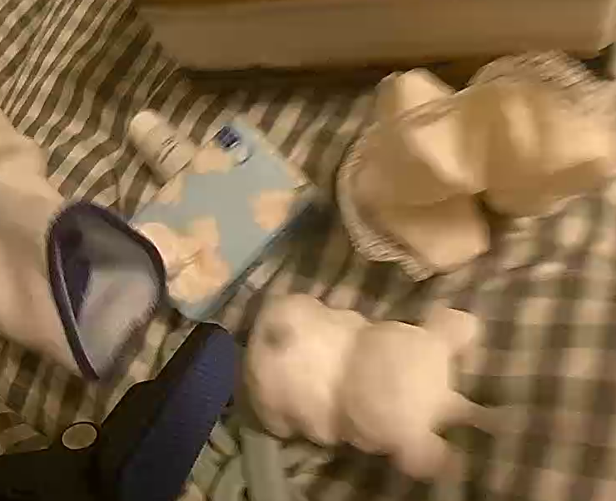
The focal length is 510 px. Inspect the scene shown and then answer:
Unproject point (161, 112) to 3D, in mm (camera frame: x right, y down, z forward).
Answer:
(-85, -74, 275)

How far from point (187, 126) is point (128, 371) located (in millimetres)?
129

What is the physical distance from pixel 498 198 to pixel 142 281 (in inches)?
4.67

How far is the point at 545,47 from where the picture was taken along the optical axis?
7.34 inches

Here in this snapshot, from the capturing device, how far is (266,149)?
0.206m

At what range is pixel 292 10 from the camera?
194 mm

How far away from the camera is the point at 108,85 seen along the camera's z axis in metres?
0.296

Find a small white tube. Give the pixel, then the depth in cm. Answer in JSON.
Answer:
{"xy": [160, 146], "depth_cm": 24.6}

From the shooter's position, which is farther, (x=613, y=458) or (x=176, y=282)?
(x=176, y=282)

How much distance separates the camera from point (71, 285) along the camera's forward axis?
147 millimetres

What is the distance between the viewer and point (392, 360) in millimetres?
148

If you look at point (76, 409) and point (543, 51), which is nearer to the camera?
point (543, 51)

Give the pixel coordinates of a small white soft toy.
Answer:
(360, 387)

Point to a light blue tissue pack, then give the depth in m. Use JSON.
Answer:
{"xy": [235, 220], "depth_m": 0.201}

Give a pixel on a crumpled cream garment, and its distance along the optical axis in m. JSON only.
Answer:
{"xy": [476, 171], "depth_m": 0.138}

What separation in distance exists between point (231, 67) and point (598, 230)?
0.599ft

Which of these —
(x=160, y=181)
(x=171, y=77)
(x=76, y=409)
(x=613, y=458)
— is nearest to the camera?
(x=613, y=458)

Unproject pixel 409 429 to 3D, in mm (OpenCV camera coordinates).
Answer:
(28, 54, 146)

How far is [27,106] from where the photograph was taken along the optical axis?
0.297m

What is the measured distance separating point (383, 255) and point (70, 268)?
100mm

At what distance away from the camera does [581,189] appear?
0.128 meters
